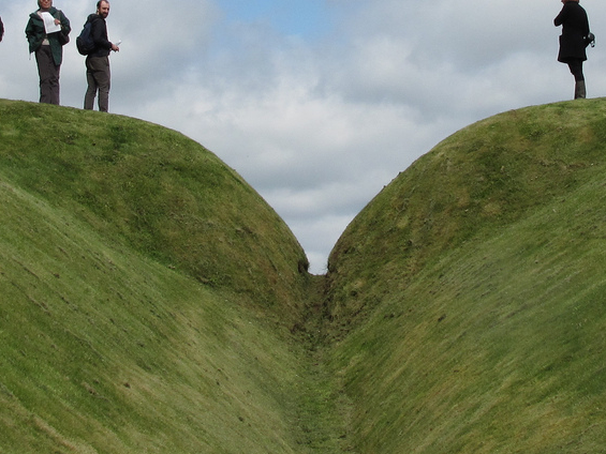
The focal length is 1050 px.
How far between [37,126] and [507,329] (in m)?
20.3

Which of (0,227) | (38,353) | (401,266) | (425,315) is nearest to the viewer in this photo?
(38,353)

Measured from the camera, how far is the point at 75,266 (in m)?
27.4

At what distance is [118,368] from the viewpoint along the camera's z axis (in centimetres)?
2312

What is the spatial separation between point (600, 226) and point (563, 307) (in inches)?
184

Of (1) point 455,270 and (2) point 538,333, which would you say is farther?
(1) point 455,270

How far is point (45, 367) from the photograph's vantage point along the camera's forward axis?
20.4m

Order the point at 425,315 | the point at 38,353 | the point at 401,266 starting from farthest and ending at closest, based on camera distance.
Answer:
the point at 401,266, the point at 425,315, the point at 38,353

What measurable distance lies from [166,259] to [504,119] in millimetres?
14975

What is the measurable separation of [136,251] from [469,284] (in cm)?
1128

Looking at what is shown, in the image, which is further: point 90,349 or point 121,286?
point 121,286

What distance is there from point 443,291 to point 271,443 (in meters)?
8.96

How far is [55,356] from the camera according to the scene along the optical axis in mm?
21210

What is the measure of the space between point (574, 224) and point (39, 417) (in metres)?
16.9

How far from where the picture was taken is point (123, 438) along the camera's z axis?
65.7 ft

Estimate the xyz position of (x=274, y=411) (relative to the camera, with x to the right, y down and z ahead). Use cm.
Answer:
(-77, 494, 2820)

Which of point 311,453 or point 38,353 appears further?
point 311,453

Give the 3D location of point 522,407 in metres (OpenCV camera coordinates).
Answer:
(4.36, 3.59, 20.64)

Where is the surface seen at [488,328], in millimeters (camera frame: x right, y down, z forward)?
(4628, 2531, 25999)

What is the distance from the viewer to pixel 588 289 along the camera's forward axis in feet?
78.2

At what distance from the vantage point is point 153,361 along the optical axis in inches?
995

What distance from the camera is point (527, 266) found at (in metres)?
28.8

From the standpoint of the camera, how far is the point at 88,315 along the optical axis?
24.7 meters
